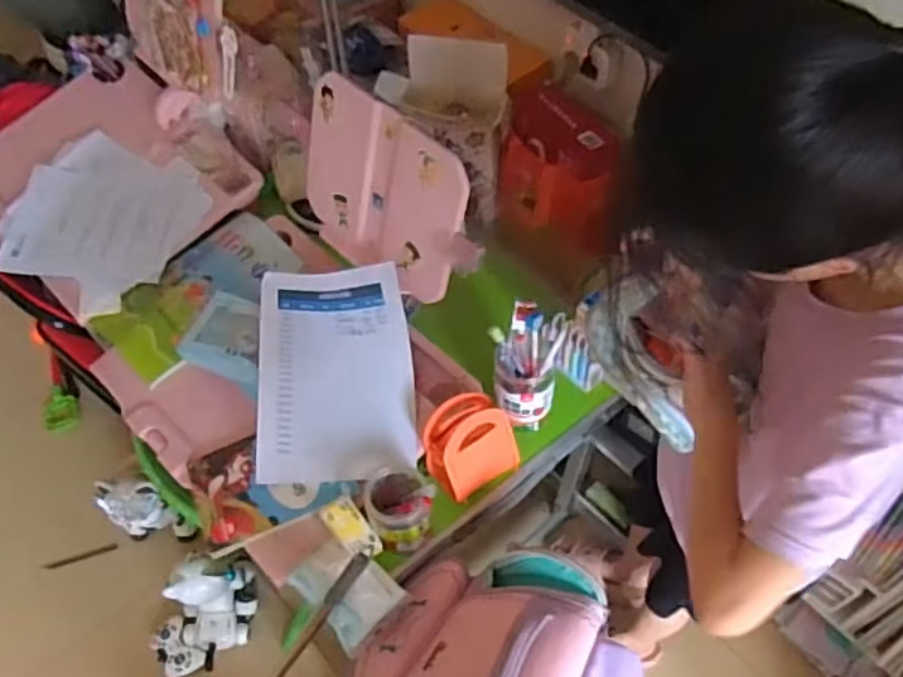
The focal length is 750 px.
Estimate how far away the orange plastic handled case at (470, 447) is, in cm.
100.8
